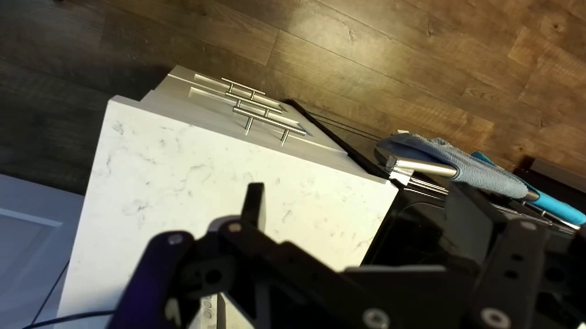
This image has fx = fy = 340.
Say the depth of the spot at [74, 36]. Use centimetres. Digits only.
123.9

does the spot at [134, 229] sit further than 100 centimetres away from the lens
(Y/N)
N

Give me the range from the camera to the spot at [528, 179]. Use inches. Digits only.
75.5

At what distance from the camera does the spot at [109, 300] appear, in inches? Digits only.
21.8

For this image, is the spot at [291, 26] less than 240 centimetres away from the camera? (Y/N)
Y

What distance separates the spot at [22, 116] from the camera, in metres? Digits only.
1.280

